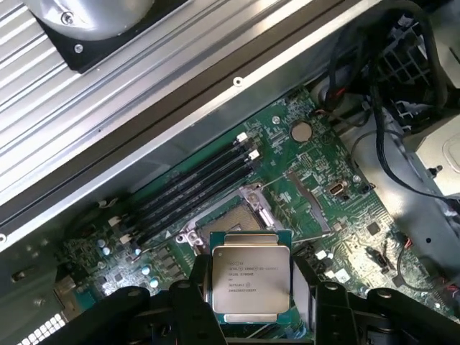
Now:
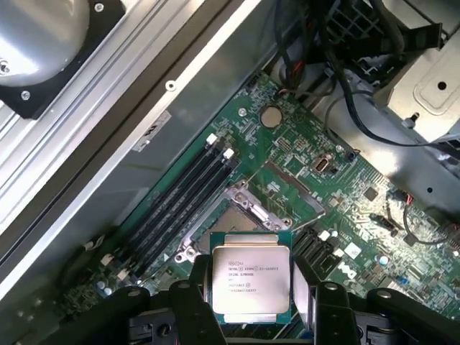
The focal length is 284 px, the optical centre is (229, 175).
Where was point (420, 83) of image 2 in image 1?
[451, 139]
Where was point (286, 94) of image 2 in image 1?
[321, 115]
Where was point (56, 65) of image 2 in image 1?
[114, 29]
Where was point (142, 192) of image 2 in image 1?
[163, 168]
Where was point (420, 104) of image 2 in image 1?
[445, 158]
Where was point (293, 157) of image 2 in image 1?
[311, 175]
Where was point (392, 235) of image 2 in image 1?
[383, 272]
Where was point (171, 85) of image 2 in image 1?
[238, 82]
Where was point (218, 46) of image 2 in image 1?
[288, 58]
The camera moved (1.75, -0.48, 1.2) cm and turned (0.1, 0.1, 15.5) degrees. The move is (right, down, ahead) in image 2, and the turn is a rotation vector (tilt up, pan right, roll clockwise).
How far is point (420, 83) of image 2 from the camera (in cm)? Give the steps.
Match in image 1: (451, 139)
Lens distortion: small
Without the rotation = (451, 139) rotated by (-0.1, -0.1, -15.5) degrees = (433, 82)
Parallax in x = 433 - 420 = 13 px
Pixels from centre = 433 - 229 = 204 px
Depth = (focal length × move right - pixels from centre × move ahead) / parallax = (284 × 1.75 - 204 × 1.2) / 13 = (497 - 244.8) / 13 = 252.2 / 13 = 19.4 cm
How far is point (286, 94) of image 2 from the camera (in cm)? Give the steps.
Match in image 1: (321, 115)
Lens distortion: small
Without the rotation = (321, 115) rotated by (-0.1, -0.1, -15.5) degrees = (301, 93)
Parallax in x = 301 - 286 = 15 px
Pixels from centre = 301 - 229 = 72 px
Depth = (focal length × move right - pixels from centre × move ahead) / parallax = (284 × 1.75 - 72 × 1.2) / 15 = (497 - 86.4) / 15 = 410.6 / 15 = 27.4 cm
